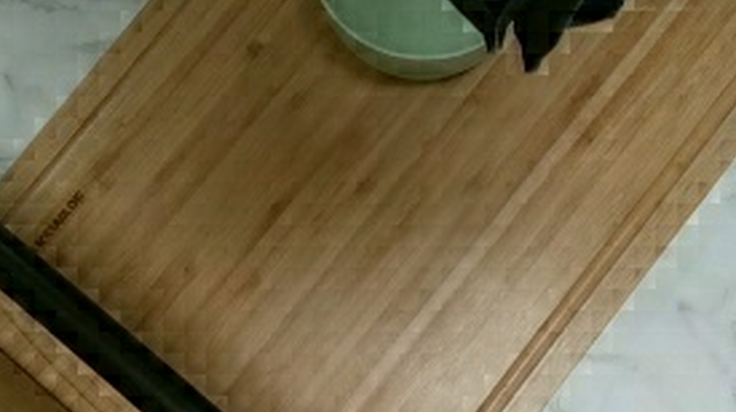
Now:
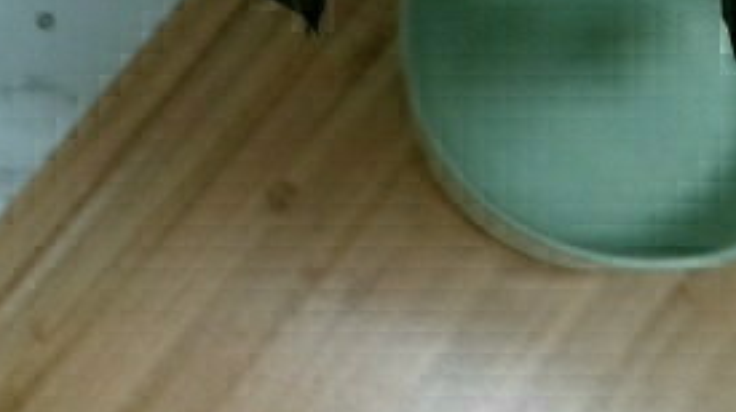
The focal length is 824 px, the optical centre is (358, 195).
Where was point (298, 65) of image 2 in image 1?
out of view
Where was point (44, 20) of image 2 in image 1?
out of view
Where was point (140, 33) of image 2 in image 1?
out of view
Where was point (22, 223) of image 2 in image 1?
[111, 65]
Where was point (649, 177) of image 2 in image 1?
[456, 34]
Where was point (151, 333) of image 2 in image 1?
[183, 122]
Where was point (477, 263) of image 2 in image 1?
[362, 83]
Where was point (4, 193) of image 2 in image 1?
[98, 54]
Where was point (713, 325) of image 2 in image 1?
[489, 113]
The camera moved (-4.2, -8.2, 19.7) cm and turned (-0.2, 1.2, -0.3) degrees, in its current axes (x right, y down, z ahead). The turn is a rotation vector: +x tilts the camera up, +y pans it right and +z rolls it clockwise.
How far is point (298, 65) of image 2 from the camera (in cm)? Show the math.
Same point in image 1: out of view, so can't triangulate
Depth ≈ 25.7 cm
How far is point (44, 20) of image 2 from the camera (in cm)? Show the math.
Same point in image 1: out of view, so can't triangulate
Depth ≈ 27.9 cm
